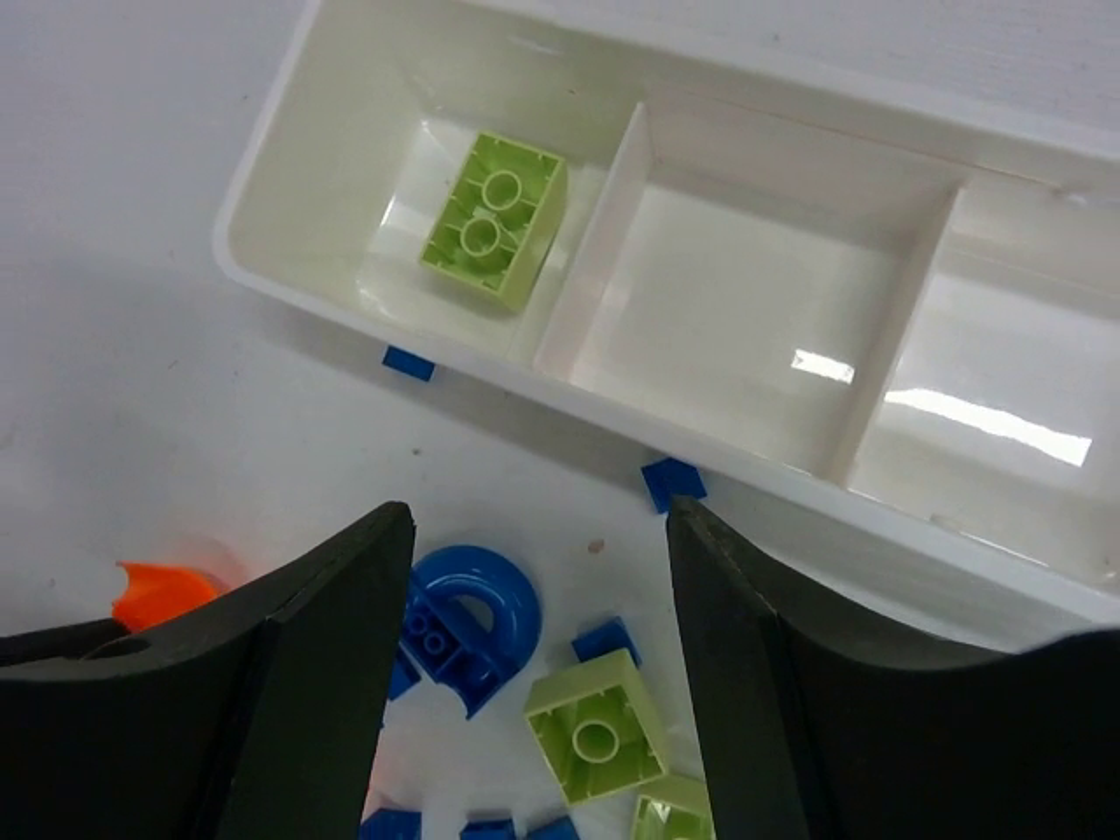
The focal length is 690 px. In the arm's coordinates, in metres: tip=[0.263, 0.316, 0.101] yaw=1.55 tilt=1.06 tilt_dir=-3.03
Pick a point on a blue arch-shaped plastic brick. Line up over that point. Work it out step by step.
Blue arch-shaped plastic brick: at (473, 657)
Spot straight below the gripper: (605, 523)
Gap right in the image ≈ -0.040 m
Gap up in the image ≈ -0.041 m
Image right, in the arm's axes = (cos(yaw), sin(yaw)) = (cos(1.55), sin(1.55)) = (0.021, 1.000)
Image up, in the arm's axes = (-sin(yaw), cos(yaw)) = (-1.000, 0.021)
Move = gap right · image right + gap up · image up = -0.040 · (0.021, 1.000) + (-0.041) · (-1.000, 0.021) = (0.040, -0.041) m
Goal = tip + move = (0.263, 0.316) + (0.040, -0.041) = (0.303, 0.275) m
Distance to move = √(0.040² + (-0.041)²) = 0.057 m
Lined up to begin with (within 0.02 m)? 0.057 ≥ 0.02, so no
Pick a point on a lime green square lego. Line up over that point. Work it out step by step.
Lime green square lego: at (496, 228)
Spot straight below the gripper: (605, 523)
Gap right in the image ≈ -0.029 m
Gap up in the image ≈ 0.092 m
Image right, in the arm's axes = (cos(yaw), sin(yaw)) = (cos(1.55), sin(1.55)) = (0.021, 1.000)
Image up, in the arm's axes = (-sin(yaw), cos(yaw)) = (-1.000, 0.021)
Move = gap right · image right + gap up · image up = -0.029 · (0.021, 1.000) + 0.092 · (-1.000, 0.021) = (-0.093, -0.027) m
Goal = tip + move = (0.263, 0.316) + (-0.093, -0.027) = (0.170, 0.289) m
Distance to move = √((-0.093)² + (-0.027)²) = 0.097 m
Lined up to begin with (within 0.02 m)? 0.097 ≥ 0.02, so no
